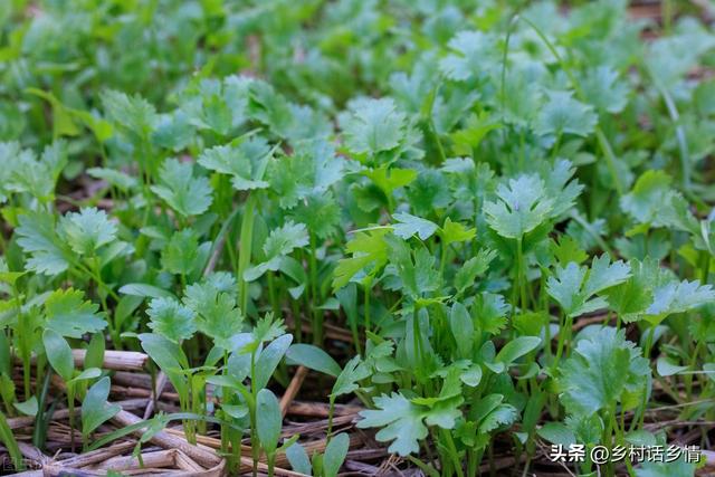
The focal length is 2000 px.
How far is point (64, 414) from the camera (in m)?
0.715
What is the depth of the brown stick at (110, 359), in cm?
71.2
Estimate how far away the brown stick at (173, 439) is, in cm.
68.8
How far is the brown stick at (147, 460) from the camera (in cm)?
68.3
